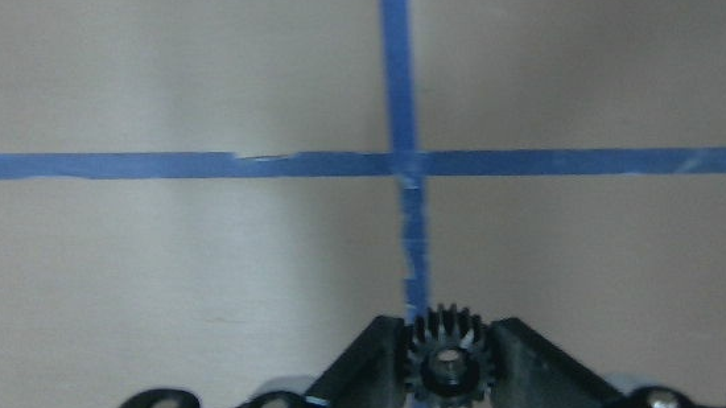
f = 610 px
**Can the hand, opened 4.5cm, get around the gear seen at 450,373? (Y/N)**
Y

